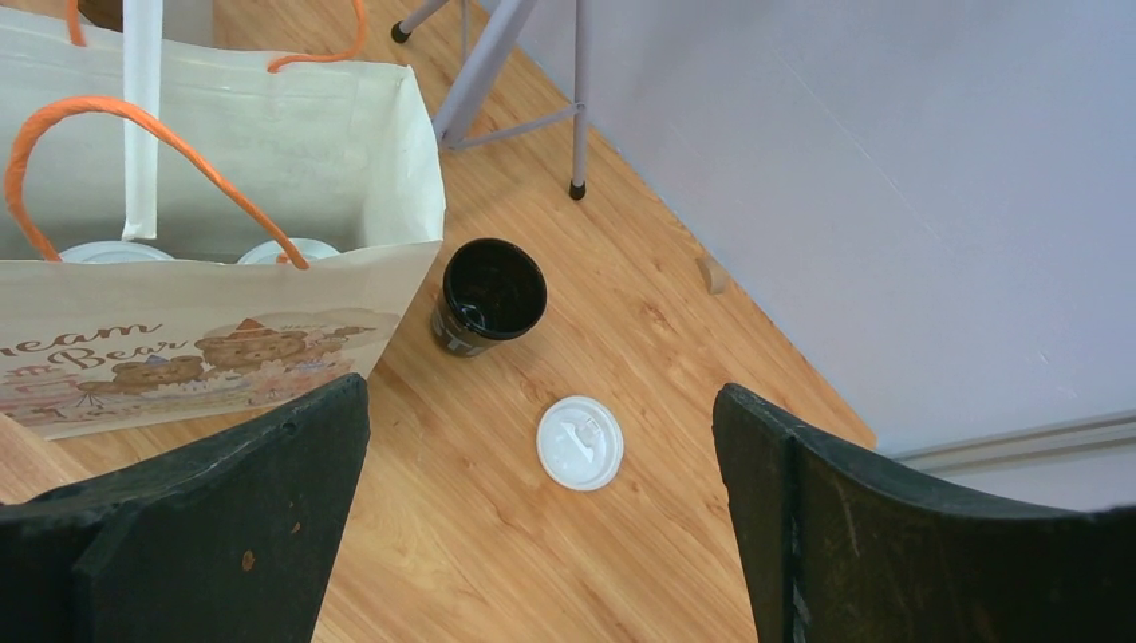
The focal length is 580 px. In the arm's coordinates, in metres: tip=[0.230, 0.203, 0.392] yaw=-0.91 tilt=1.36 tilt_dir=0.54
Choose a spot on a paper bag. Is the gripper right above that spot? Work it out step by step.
Paper bag: pixel (148, 342)
Where the gripper would land: (335, 527)
Error right in the image ≈ -0.126 m
Error up in the image ≈ 0.068 m
Image right, in the arm's axes = (cos(yaw), sin(yaw)) = (cos(-0.91), sin(-0.91)) = (0.614, -0.790)
Image up, in the arm's axes = (-sin(yaw), cos(yaw)) = (0.790, 0.614)
Move = error right · image right + error up · image up = -0.126 · (0.614, -0.790) + 0.068 · (0.790, 0.614) = (-0.024, 0.141) m
Goal = tip + move = (0.230, 0.203) + (-0.024, 0.141) = (0.206, 0.344) m
Distance to move = √((-0.024)² + 0.141²) = 0.143 m
Lined up (within 0.02 m)? 0.143 ≥ 0.02, so no
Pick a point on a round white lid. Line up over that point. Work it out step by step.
Round white lid: pixel (578, 432)
Where the gripper would land: (335, 527)
Error right in the image ≈ 0.215 m
Error up in the image ≈ 0.101 m
Image right, in the arm's axes = (cos(yaw), sin(yaw)) = (cos(-0.91), sin(-0.91)) = (0.614, -0.790)
Image up, in the arm's axes = (-sin(yaw), cos(yaw)) = (0.790, 0.614)
Move = error right · image right + error up · image up = 0.215 · (0.614, -0.790) + 0.101 · (0.790, 0.614) = (0.212, -0.108) m
Goal = tip + move = (0.230, 0.203) + (0.212, -0.108) = (0.442, 0.095) m
Distance to move = √(0.212² + (-0.108)²) = 0.238 m
Already lined up (within 0.02 m)? 0.238 ≥ 0.02, so no
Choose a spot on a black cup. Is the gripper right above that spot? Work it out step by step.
Black cup: pixel (494, 294)
Where the gripper would land: (335, 527)
Error right in the image ≈ 0.103 m
Error up in the image ≈ 0.209 m
Image right, in the arm's axes = (cos(yaw), sin(yaw)) = (cos(-0.91), sin(-0.91)) = (0.614, -0.790)
Image up, in the arm's axes = (-sin(yaw), cos(yaw)) = (0.790, 0.614)
Move = error right · image right + error up · image up = 0.103 · (0.614, -0.790) + 0.209 · (0.790, 0.614) = (0.228, 0.047) m
Goal = tip + move = (0.230, 0.203) + (0.228, 0.047) = (0.458, 0.250) m
Distance to move = √(0.228² + 0.047²) = 0.233 m
Lined up (within 0.02 m)? 0.233 ≥ 0.02, so no
